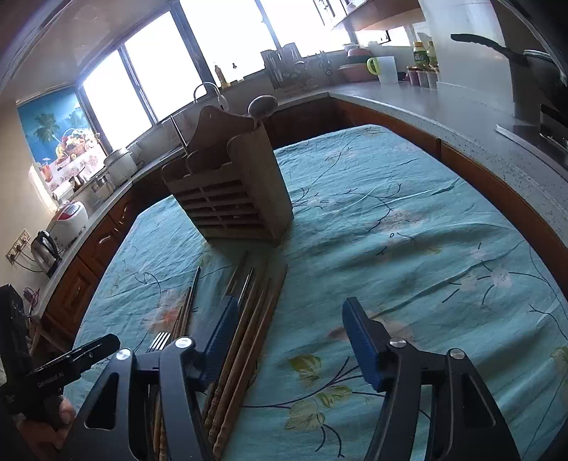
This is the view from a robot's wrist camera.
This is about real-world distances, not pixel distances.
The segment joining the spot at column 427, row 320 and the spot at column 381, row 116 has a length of 591 millimetres.
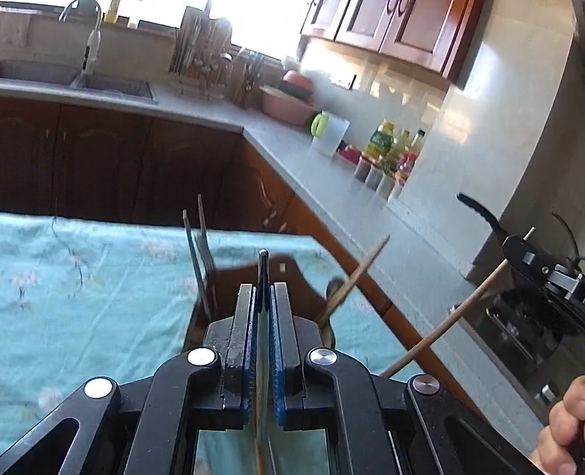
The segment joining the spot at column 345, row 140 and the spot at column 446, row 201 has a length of 802 millimetres.
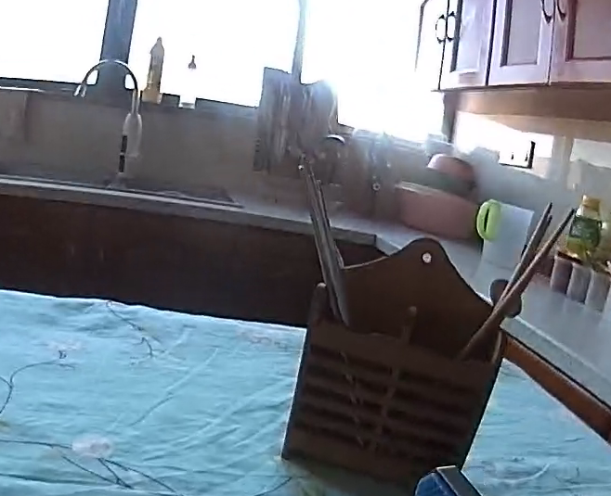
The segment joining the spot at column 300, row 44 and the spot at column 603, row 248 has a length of 1317 millimetres.
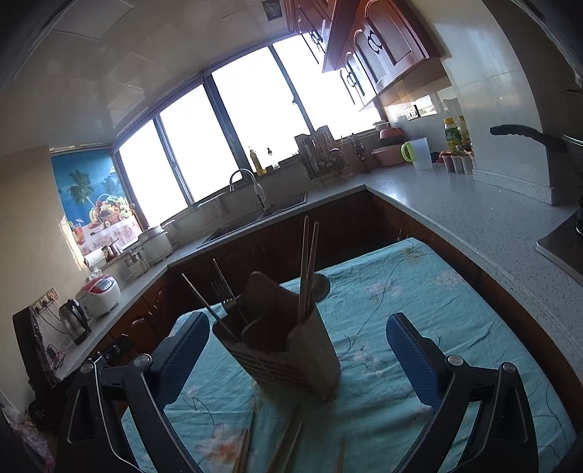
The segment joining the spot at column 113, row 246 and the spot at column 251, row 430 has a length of 1997 millimetres.
